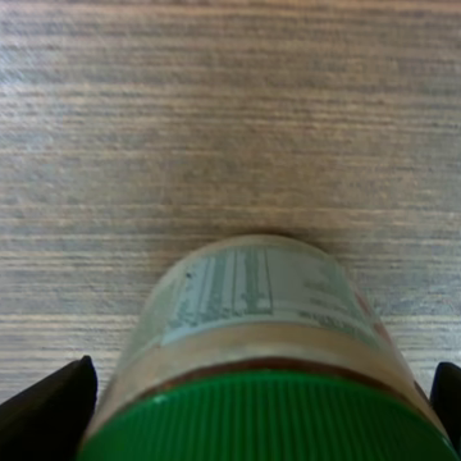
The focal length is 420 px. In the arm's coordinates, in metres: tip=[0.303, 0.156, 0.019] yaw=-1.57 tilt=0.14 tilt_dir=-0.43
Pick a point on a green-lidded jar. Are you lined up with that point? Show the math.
Green-lidded jar: pixel (263, 375)
Spot straight below the gripper: (257, 314)
Error right in the image ≈ -0.001 m
Error up in the image ≈ 0.020 m, after correcting for the viewing angle (in raw pixels, the point is below the landing spot)
Image right, in the arm's axes = (cos(yaw), sin(yaw)) = (cos(-1.57), sin(-1.57)) = (0.001, -1.000)
Image up, in the arm's axes = (-sin(yaw), cos(yaw)) = (1.000, 0.001)
Move = error right × image right + error up × image up = -0.001 × (0.001, -1.000) + 0.020 × (1.000, 0.001) = (0.020, 0.001) m
Goal = tip + move = (0.303, 0.156) + (0.020, 0.001) = (0.323, 0.157) m
Distance to move = √(0.020² + 0.001²) = 0.02002 m
Lined up (within 0.02 m)? 0.02002 ≥ 0.02, so no
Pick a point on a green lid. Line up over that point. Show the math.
Green lid: pixel (249, 415)
Spot straight below the gripper: (257, 314)
Error right in the image ≈ -0.003 m
Error up in the image ≈ 0.017 m, after correcting for the viewing angle (in raw pixels, the point is below the landing spot)
Image right, in the arm's axes = (cos(yaw), sin(yaw)) = (cos(-1.57), sin(-1.57)) = (0.001, -1.000)
Image up, in the arm's axes = (-sin(yaw), cos(yaw)) = (1.000, 0.001)
Move = error right × image right + error up × image up = -0.003 × (0.001, -1.000) + 0.017 × (1.000, 0.001) = (0.017, 0.003) m
Goal = tip + move = (0.303, 0.156) + (0.017, 0.003) = (0.320, 0.159) m
Distance to move = √(0.017² + 0.003²) = 0.017 m
Already lined up (within 0.02 m)? 0.017 < 0.02, so yes
